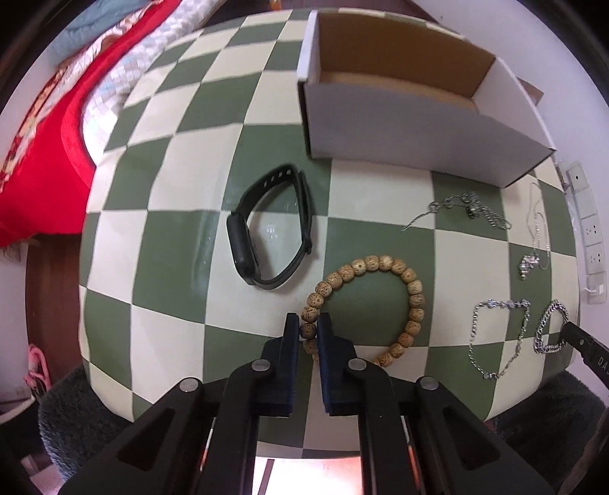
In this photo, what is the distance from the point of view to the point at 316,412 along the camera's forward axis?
0.424ft

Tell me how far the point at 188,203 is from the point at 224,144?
0.184ft

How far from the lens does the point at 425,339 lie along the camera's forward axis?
0.13 m

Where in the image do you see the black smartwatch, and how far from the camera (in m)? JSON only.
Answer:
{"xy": [272, 232], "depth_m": 0.152}

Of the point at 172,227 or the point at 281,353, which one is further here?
the point at 172,227

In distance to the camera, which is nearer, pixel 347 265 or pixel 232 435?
pixel 232 435

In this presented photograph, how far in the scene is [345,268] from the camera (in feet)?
0.46

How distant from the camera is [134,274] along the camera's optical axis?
15.4cm

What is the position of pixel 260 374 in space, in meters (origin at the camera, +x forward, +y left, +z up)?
(0.068, 0.015, -0.038)

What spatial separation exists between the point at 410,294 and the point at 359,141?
4.04 inches

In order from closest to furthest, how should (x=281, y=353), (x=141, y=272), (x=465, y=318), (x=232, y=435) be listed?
(x=232, y=435) → (x=281, y=353) → (x=465, y=318) → (x=141, y=272)

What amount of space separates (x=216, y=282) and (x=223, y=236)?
0.105 feet

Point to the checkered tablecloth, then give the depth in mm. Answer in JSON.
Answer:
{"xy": [171, 236], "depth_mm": 157}

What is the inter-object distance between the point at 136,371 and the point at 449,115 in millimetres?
285

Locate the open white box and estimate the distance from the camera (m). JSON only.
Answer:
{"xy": [419, 133], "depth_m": 0.114}

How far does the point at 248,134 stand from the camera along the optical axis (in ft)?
0.55

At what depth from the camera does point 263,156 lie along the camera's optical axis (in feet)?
0.53

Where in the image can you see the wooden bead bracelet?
(367,307)

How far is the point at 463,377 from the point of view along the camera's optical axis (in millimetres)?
125

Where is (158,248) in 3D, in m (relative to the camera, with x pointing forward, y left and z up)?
(0.156, 0.115, 0.007)

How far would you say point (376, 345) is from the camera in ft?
0.44
